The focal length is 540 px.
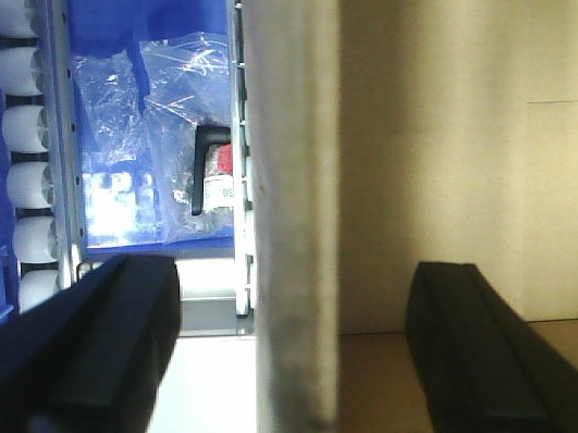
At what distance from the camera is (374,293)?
1.056ft

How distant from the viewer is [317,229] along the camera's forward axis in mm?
78

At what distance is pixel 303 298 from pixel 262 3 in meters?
0.044

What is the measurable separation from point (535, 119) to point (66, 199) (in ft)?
0.966

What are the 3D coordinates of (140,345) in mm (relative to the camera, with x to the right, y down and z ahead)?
(-25, 21, 91)

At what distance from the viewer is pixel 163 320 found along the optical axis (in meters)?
0.106

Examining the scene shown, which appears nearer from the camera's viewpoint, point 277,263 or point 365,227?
point 277,263

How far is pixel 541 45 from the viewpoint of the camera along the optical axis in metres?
0.303

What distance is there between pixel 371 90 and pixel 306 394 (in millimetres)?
241

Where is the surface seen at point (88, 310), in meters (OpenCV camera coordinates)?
(-0.034, 0.016, 0.093)

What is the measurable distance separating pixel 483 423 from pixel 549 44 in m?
0.286

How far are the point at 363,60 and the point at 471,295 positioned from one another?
21.8cm

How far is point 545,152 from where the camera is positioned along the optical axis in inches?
12.42

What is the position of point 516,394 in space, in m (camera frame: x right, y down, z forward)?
(0.033, 0.026, 0.081)

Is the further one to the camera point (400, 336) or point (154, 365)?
point (400, 336)

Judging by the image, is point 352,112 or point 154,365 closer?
point 154,365

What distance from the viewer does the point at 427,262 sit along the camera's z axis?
11.8 centimetres

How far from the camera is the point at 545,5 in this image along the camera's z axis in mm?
299

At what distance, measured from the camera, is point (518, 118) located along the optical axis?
1.016 ft

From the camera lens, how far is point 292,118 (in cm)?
7.4

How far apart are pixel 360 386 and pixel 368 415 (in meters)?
0.023
